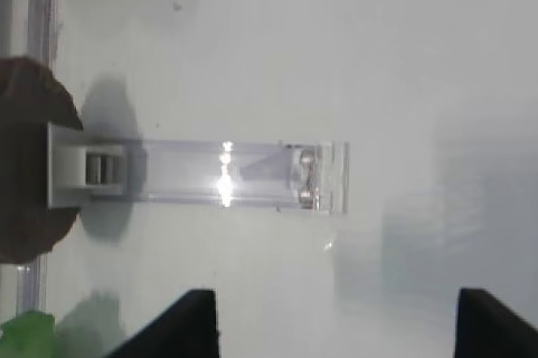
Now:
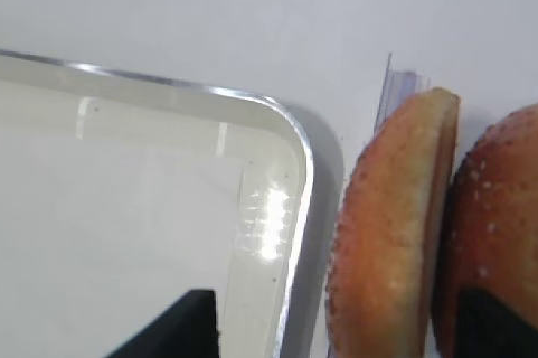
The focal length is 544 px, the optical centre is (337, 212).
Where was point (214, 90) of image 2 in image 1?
out of view
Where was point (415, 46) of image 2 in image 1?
out of view
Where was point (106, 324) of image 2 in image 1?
out of view
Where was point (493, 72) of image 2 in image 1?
out of view
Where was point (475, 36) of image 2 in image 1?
out of view
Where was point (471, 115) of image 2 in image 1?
out of view
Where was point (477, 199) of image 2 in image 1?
out of view
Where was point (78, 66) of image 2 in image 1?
out of view
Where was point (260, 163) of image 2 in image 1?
out of view
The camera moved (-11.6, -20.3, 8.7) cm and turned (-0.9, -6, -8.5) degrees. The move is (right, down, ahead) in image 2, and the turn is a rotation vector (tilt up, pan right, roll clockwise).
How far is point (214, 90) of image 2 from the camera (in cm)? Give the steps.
Match in image 1: out of view, so can't triangulate
Estimated depth ≈ 20.7 cm
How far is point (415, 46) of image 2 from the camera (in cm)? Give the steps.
Match in image 1: out of view, so can't triangulate
Estimated depth ≈ 22.5 cm
